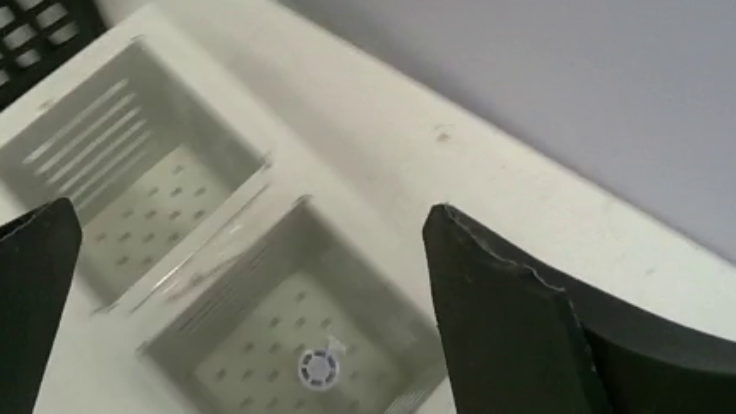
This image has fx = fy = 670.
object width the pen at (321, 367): 21 mm
